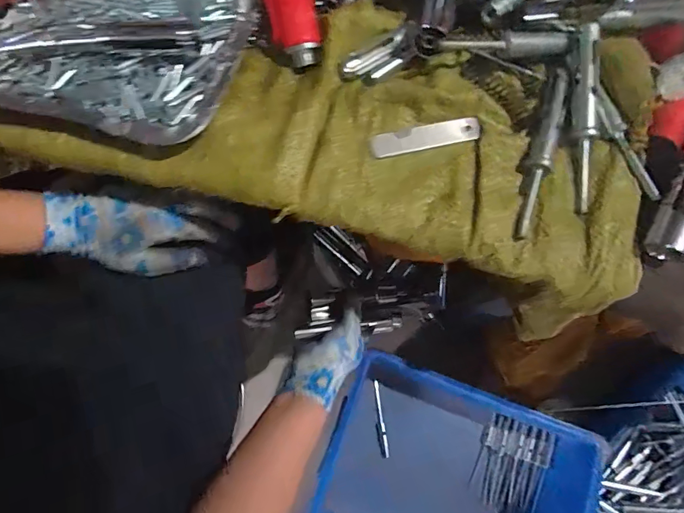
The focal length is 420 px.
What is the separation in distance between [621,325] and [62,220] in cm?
86.1

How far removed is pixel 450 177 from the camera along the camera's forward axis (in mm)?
321

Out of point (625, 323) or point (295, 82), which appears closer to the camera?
point (295, 82)

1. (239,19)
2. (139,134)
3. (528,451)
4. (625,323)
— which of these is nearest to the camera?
(139,134)

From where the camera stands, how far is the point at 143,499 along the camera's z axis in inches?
13.78

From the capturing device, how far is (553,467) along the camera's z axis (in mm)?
644

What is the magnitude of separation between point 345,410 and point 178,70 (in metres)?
0.46

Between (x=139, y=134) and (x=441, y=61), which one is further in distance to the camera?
(x=441, y=61)

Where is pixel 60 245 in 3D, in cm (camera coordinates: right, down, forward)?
(-25.1, -1.0, 37.0)

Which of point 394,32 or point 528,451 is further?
point 528,451

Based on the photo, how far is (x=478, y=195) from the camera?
316 mm

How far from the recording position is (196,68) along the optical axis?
321 millimetres

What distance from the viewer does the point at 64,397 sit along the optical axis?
1.134ft

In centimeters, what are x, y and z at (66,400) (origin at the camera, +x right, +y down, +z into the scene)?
(-22.6, 11.7, 34.5)

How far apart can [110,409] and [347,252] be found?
0.52 meters

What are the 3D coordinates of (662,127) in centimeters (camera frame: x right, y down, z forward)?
(23.3, -9.4, 31.3)

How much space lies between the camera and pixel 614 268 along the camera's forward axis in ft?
0.98

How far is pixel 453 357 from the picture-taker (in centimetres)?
86.0

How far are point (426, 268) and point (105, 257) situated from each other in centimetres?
56.1

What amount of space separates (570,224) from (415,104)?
145 millimetres

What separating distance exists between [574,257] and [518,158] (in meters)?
0.08

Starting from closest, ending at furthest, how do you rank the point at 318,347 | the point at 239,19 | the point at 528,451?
1. the point at 239,19
2. the point at 318,347
3. the point at 528,451

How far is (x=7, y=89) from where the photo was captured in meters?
0.32
